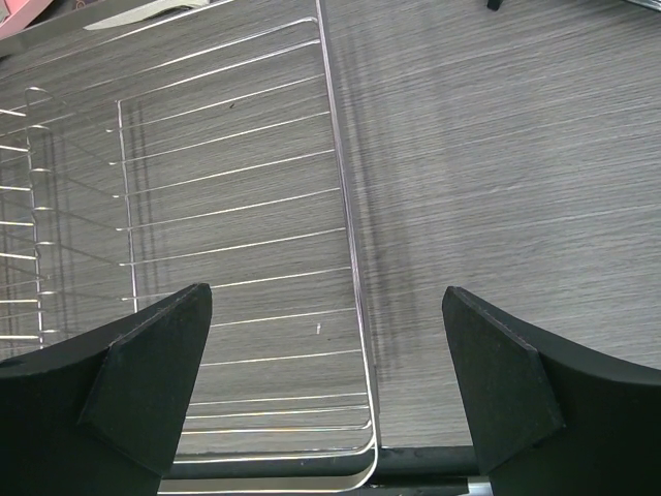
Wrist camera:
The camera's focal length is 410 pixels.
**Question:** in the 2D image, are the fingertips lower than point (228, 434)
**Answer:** No.

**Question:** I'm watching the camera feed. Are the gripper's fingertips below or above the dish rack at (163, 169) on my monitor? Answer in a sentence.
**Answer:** In the picture, the gripper's fingertips are below the dish rack at (163, 169).

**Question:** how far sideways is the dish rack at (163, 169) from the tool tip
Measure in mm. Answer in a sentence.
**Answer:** The lateral move that lines the hand up with the dish rack at (163, 169) is 153 millimeters left.

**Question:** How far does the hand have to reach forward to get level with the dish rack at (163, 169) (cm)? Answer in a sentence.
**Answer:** The forward distance from the fingertips along the gripper's pointing direction to the dish rack at (163, 169) is 21.0 centimeters.

